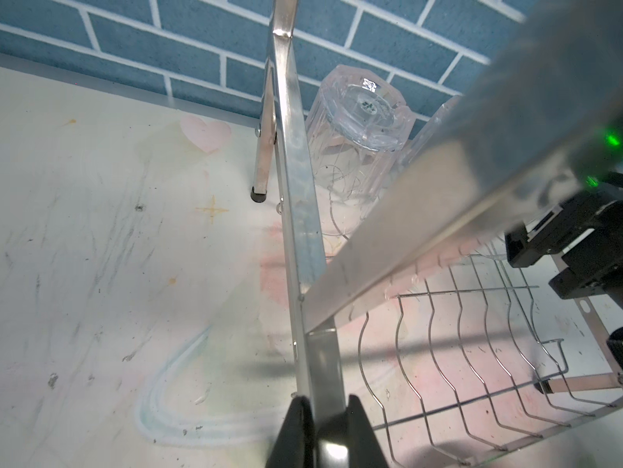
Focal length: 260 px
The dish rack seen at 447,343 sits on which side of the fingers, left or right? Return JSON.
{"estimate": "right"}

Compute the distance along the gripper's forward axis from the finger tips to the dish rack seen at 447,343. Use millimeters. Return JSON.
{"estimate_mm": 153}

